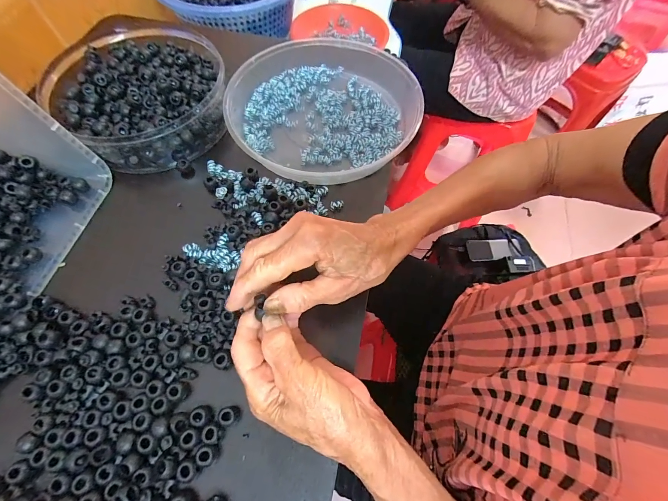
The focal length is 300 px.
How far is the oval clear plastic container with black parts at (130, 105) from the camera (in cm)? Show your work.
Endpoints: (36, 92), (224, 92)
True size ≈ 22.6 cm
Size in pixels = 224 − 36 = 188 px
Distance = focal length × true size / size in pixels = 300 × 22.6 / 188 = 36.1 cm
